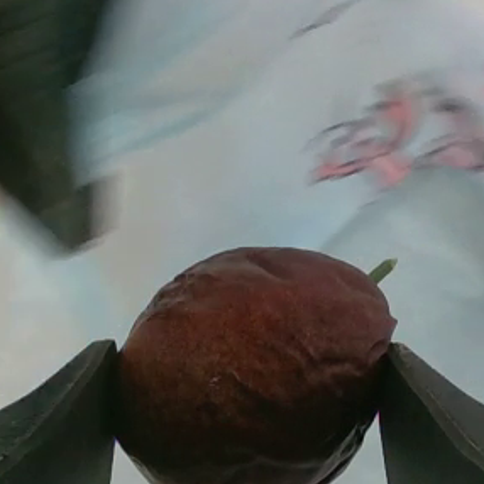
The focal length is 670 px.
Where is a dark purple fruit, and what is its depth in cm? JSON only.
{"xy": [253, 378], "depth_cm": 12.4}
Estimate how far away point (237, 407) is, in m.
0.123
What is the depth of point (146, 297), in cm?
39.9
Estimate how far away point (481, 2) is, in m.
0.508
